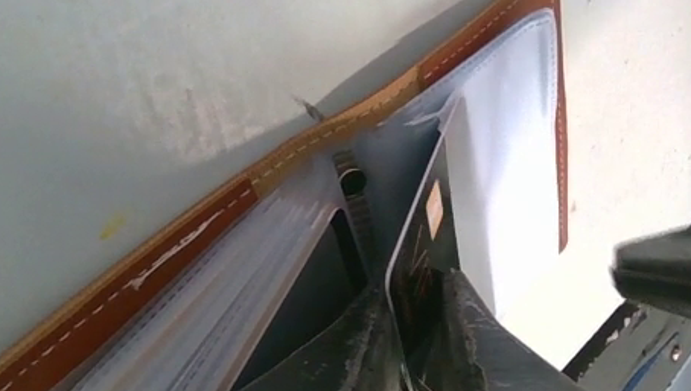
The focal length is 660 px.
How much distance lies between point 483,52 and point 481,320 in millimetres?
68

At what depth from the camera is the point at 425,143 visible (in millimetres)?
141

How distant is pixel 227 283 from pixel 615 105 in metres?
0.168

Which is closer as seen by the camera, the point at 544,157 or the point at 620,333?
the point at 544,157

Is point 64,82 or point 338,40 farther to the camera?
point 338,40

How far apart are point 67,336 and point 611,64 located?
0.183 metres

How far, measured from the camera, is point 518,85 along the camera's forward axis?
158 mm

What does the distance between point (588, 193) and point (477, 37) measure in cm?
10.8

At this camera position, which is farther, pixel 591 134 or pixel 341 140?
pixel 591 134

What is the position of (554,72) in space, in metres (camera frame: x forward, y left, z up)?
(0.167, -0.055, 0.033)

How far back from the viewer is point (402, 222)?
0.471ft

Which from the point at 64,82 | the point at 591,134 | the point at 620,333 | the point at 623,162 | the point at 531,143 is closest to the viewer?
the point at 64,82

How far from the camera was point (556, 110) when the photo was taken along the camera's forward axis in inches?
7.02

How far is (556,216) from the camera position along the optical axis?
204 millimetres

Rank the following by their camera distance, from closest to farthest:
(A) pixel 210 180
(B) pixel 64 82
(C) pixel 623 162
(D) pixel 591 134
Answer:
1. (B) pixel 64 82
2. (A) pixel 210 180
3. (D) pixel 591 134
4. (C) pixel 623 162

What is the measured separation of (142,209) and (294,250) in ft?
0.088

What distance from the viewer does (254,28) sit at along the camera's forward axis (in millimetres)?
114

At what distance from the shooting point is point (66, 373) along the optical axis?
0.109m

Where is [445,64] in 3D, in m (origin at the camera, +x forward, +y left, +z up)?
(0.145, -0.023, 0.029)

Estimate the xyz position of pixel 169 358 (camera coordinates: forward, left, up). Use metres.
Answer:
(0.112, 0.029, -0.027)

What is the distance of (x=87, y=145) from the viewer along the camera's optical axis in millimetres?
102

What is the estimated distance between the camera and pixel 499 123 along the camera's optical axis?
0.158m

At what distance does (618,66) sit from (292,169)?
142mm
